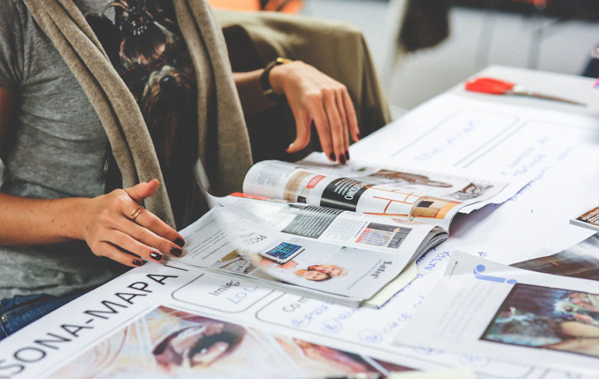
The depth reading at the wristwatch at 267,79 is 135.0 centimeters.
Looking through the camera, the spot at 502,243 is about 96.6 centimeters away.
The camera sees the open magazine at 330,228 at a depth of 97.8 centimeters.
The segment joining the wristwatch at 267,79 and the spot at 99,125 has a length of 30.7 centimeters.
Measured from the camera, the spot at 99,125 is 114.1 centimeters away.
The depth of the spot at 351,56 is 163.7 centimeters.
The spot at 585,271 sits 90.3 centimeters from the camera.
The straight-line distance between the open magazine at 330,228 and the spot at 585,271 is 27.0 centimeters.
